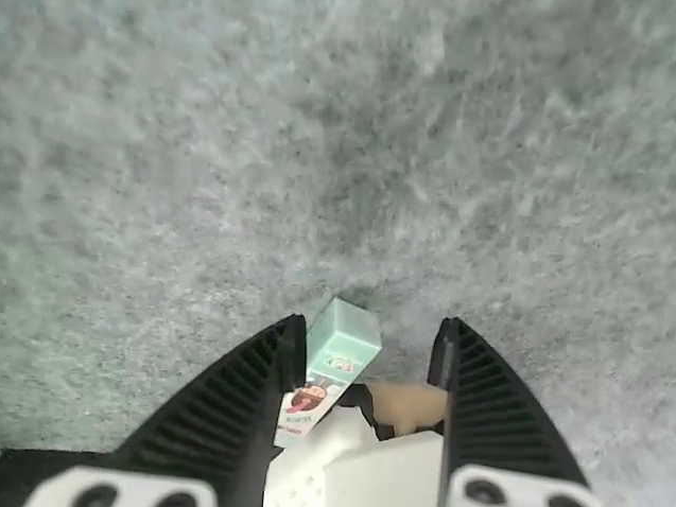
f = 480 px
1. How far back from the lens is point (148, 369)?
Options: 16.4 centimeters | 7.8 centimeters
16.4 centimeters
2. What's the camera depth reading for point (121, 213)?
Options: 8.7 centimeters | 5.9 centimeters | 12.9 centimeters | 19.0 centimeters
12.9 centimeters
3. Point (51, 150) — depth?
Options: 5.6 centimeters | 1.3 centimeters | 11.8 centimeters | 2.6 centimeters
11.8 centimeters
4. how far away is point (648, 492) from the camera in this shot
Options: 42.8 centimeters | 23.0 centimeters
23.0 centimeters
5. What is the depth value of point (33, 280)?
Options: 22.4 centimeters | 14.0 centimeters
14.0 centimeters
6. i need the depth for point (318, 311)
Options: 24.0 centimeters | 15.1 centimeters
15.1 centimeters
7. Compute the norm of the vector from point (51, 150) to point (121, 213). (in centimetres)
2.2 centimeters.
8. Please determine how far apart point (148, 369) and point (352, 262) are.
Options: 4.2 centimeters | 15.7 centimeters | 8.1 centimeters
8.1 centimeters
